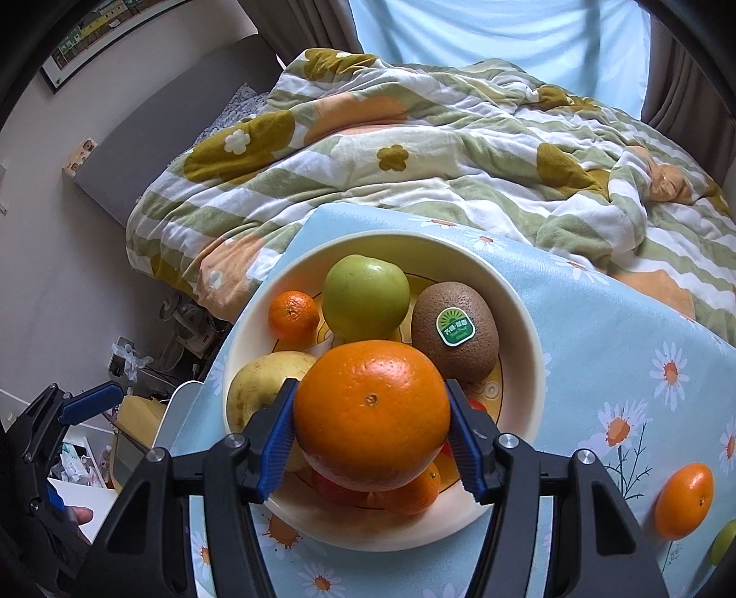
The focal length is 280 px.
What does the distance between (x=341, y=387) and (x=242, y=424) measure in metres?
0.07

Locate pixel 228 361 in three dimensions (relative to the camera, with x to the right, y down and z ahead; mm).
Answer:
(-99, 33, 180)

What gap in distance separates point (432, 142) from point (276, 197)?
0.36m

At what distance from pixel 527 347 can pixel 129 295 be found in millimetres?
1299

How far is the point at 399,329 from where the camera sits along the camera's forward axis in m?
0.19

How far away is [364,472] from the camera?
0.265 ft

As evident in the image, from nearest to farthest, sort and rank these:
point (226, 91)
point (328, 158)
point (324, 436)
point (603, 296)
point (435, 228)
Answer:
point (324, 436) → point (603, 296) → point (435, 228) → point (328, 158) → point (226, 91)

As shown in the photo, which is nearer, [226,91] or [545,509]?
[545,509]

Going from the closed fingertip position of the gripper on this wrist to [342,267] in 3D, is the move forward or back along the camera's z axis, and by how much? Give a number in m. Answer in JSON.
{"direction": "forward", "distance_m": 0.033}

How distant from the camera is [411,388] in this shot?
90 mm

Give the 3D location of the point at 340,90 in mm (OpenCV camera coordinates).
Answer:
(-80, -639, 619)

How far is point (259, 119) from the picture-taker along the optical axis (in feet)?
1.91

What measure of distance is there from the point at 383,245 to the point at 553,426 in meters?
0.17

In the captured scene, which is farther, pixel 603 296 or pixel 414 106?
pixel 414 106

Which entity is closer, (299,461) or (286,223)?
(299,461)

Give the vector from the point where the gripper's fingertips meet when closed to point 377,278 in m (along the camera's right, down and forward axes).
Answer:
(0.004, -0.057, 0.026)

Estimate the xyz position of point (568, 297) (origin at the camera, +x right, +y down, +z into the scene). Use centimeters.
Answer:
(14.8, -1.2, 17.1)

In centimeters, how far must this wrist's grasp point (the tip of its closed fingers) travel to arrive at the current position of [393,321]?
4.7

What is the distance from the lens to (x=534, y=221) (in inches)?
15.69

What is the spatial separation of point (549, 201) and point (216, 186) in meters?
0.78

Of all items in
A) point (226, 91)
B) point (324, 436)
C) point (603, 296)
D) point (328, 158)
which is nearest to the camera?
point (324, 436)

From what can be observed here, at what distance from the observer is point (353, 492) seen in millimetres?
133

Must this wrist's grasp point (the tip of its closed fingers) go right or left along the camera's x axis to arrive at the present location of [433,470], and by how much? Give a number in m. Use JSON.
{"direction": "right", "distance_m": 0.032}

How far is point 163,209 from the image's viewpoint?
60.4 centimetres

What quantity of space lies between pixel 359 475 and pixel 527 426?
3.57 inches

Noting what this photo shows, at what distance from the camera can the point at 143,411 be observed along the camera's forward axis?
637 mm

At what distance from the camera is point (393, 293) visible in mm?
156
